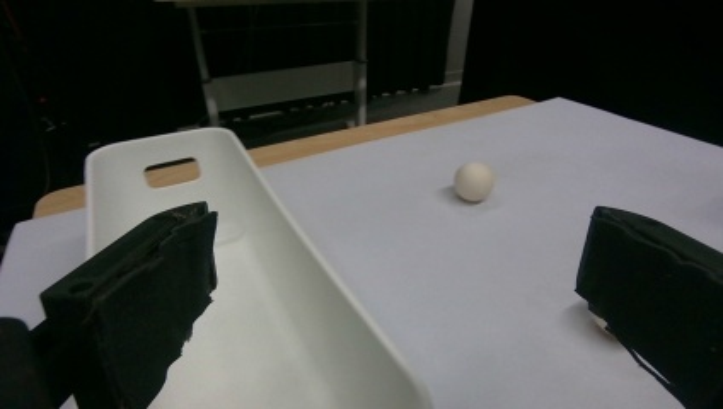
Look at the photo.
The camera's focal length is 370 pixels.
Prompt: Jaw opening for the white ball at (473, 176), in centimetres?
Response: Looks like 3.8 centimetres.

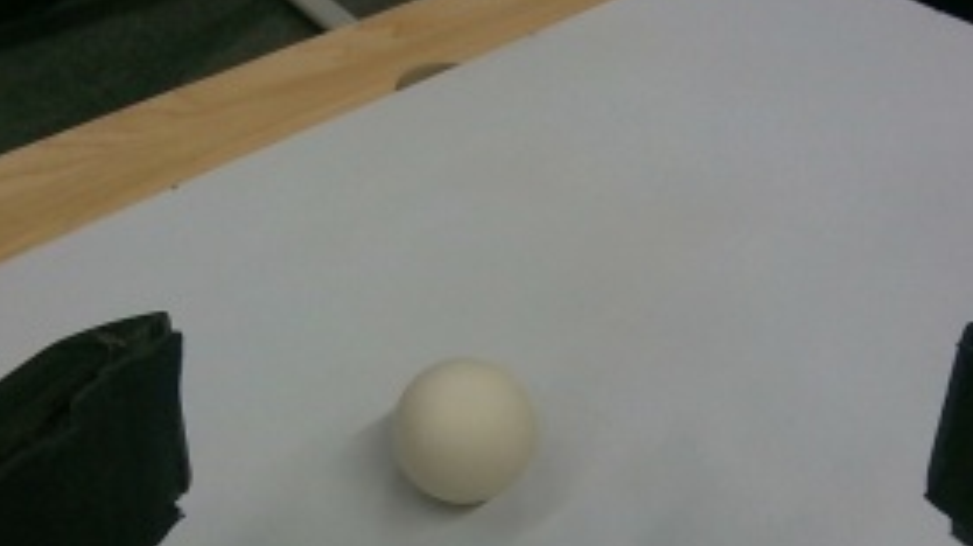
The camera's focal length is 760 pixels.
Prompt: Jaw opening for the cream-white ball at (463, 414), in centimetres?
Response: Looks like 3.7 centimetres.

